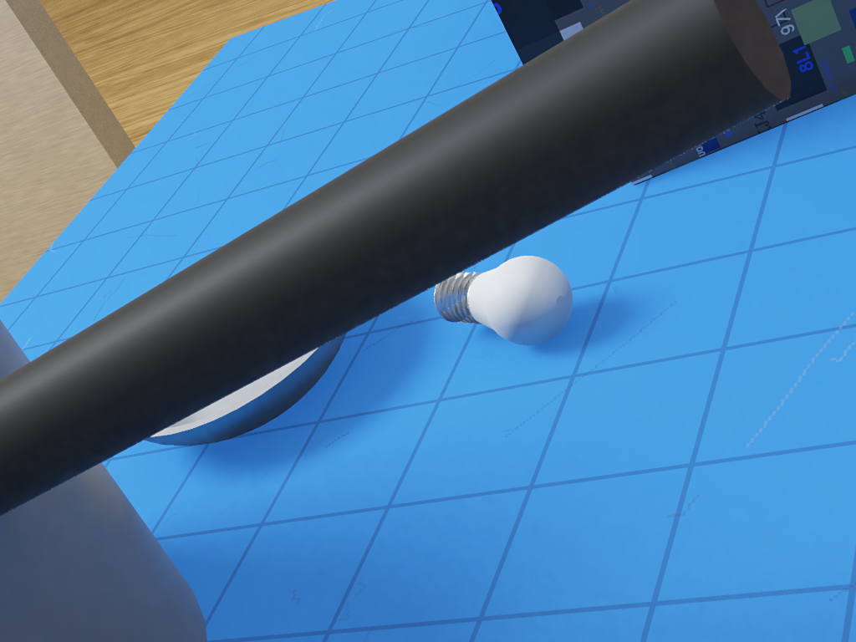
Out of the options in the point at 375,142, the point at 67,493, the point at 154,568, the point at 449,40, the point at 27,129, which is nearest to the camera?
the point at 67,493

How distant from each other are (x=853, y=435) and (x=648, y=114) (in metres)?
0.131

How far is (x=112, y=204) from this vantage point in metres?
0.643

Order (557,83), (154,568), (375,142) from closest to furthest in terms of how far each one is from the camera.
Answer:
(557,83), (154,568), (375,142)

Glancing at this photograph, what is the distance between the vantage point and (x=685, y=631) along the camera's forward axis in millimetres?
278

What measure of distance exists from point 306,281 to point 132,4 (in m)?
3.875

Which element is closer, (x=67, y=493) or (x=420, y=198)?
(x=420, y=198)

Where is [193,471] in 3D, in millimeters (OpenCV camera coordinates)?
(-66, 42, 417)

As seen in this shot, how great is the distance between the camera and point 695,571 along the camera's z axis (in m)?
0.290

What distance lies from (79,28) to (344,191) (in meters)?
3.972

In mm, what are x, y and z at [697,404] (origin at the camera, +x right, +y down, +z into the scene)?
(61, 19, 333)

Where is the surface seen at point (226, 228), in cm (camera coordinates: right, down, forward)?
(-7.5, -3.5, 55.6)

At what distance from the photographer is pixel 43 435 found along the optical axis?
0.831 feet

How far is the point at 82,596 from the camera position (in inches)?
11.85

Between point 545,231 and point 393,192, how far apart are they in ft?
0.737

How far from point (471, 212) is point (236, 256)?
43 mm

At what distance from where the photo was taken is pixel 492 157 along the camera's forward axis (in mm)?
204

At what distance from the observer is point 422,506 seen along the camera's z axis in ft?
1.152

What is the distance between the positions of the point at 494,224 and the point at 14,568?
0.433 feet

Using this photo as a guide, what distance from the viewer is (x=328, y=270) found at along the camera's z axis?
0.723ft

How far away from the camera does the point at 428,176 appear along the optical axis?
0.688 feet

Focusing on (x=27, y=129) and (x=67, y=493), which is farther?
(x=27, y=129)

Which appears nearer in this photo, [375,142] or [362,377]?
[362,377]
